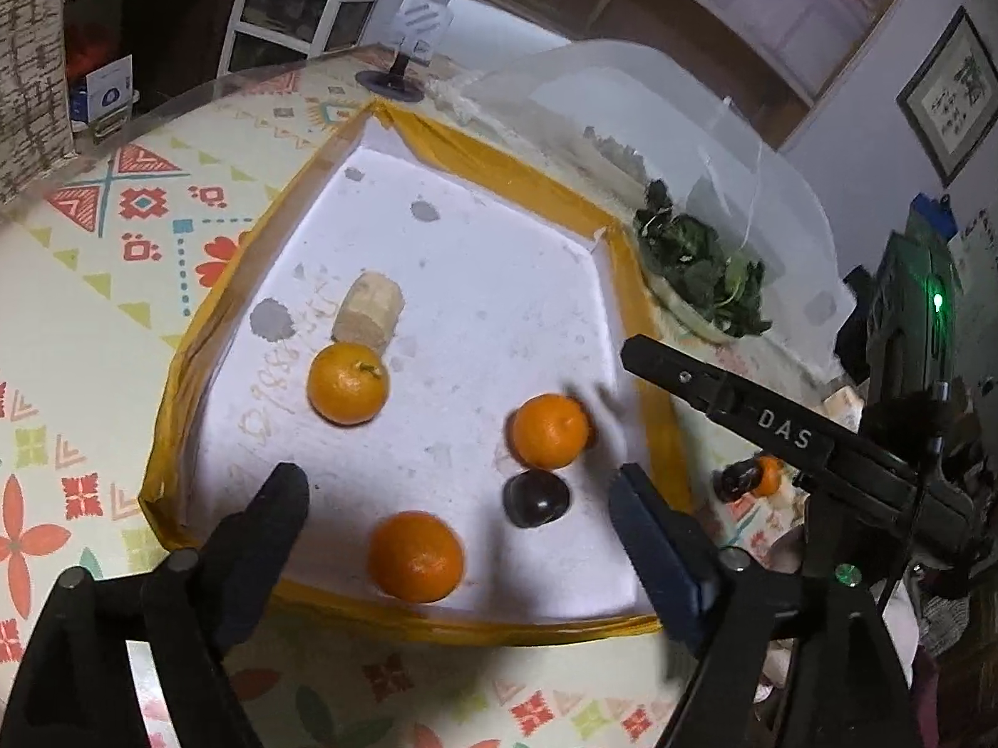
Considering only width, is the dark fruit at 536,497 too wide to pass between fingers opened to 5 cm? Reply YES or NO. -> NO
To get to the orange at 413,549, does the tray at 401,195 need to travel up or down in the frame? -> Down
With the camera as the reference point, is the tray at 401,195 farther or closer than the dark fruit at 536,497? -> Farther
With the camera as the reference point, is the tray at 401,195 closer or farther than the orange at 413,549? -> Farther
